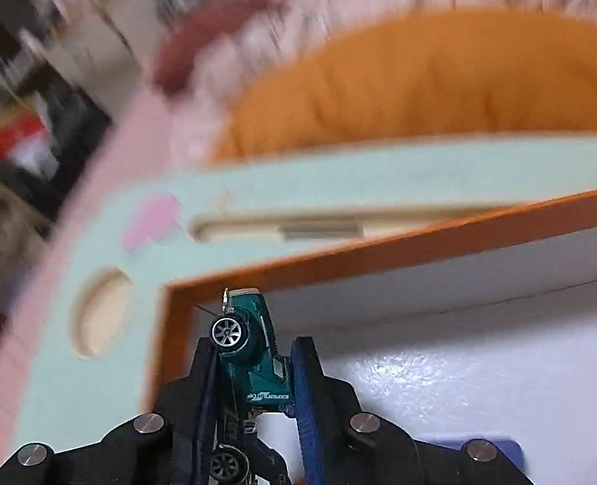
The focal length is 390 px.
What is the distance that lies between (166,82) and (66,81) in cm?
81.6

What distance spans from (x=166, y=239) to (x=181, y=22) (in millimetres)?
862

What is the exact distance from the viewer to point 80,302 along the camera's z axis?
0.848 feet

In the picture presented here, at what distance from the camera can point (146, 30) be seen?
1.16 m

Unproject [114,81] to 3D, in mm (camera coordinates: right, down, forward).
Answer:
(-668, -610, 1231)

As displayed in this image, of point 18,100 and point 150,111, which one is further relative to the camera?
point 18,100

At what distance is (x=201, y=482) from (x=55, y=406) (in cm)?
22.3

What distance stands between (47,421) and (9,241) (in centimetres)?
171.0

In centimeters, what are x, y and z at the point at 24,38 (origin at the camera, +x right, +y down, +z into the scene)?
(-121.9, -96.0, 125.4)

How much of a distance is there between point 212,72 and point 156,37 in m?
0.90

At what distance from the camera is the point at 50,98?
1359mm

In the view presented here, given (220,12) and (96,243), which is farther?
(220,12)

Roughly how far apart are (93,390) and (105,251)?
110 millimetres

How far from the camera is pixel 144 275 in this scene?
23.7cm

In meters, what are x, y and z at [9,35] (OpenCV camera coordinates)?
(-1.305, -0.992, 1.226)

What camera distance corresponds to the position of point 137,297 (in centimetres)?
23.0

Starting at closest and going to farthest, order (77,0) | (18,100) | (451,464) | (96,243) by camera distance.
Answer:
(451,464) < (96,243) < (77,0) < (18,100)

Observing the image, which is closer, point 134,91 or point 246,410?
point 246,410

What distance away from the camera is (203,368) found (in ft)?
0.32

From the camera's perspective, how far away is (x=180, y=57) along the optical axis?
0.82 meters

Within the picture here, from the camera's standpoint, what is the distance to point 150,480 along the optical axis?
63 millimetres

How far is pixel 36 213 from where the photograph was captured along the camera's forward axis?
156.0cm

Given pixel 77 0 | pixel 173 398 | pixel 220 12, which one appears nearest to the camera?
pixel 173 398
